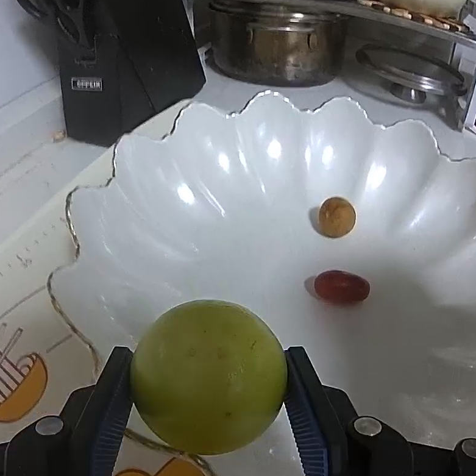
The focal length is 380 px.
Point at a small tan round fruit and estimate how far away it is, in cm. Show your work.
Pixel: (336, 216)
Edge pixels: (336, 196), (336, 238)
Apparent size = 238 - 196 = 42 px
Physical size ≈ 2.9 cm
Distance from the camera = focal length · physical size / apparent size = 380 · 2.9 / 42 = 26.2 cm
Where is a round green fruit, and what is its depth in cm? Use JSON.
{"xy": [209, 384], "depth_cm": 9.1}
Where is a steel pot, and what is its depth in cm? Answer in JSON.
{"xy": [273, 41], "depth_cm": 40.9}
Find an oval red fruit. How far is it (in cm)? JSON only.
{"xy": [340, 286], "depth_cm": 20.9}
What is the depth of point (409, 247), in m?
0.244
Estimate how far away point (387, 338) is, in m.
0.200
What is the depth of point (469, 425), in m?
0.126
